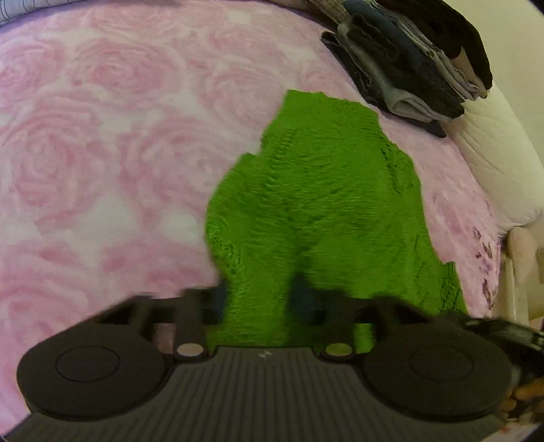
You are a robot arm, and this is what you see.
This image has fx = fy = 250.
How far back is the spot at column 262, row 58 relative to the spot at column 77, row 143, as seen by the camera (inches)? 6.1 inches more distance.
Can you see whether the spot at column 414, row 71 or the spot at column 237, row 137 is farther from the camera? It would be the spot at column 414, row 71.
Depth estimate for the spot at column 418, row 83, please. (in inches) It's roughly 14.2 inches from the lens.
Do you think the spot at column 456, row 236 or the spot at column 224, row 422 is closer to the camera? Should be the spot at column 224, row 422.
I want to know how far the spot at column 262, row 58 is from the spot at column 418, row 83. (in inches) Somewhere around 11.9 inches.
